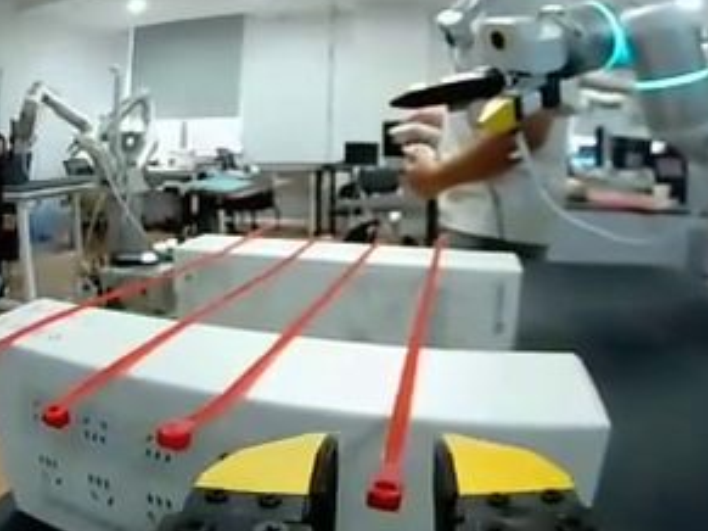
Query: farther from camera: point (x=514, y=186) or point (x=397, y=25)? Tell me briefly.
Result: Farther: point (x=397, y=25)
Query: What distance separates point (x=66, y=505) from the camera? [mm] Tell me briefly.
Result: 210 millimeters from the camera.
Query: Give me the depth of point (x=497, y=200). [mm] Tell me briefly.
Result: About 1014 millimeters.
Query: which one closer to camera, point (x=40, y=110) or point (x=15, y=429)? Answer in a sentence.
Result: That would be point (x=15, y=429).
